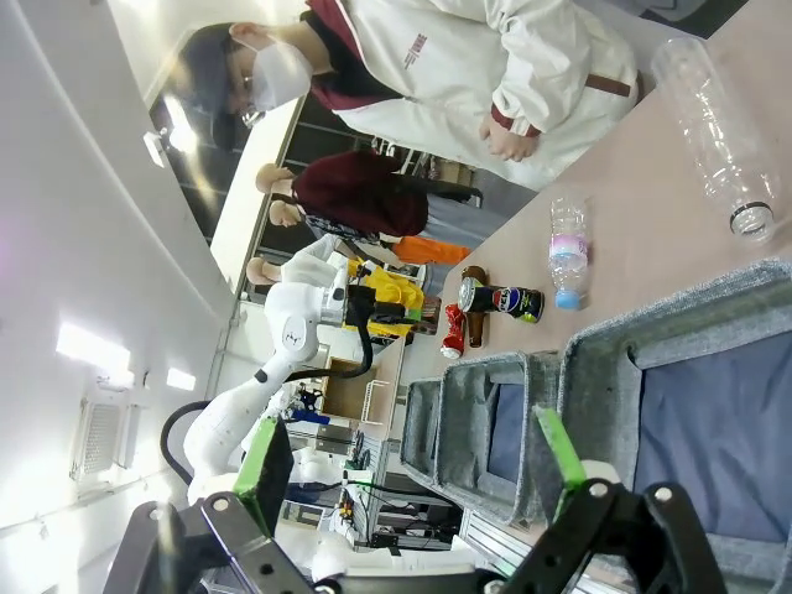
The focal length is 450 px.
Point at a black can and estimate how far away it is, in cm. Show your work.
Location: (524, 303)
Endpoints: (459, 294), (542, 307)
Size in the image = sqrt((542 - 459)**2 + (307 - 294)**2) = 84 px
True size ~ 13.7 cm
Distance from the camera = focal length * true size / size in the image = 450 * 13.7 / 84 = 73.4 cm
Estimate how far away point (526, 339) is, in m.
0.73
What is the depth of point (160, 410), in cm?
350.6
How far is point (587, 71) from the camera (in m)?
0.58
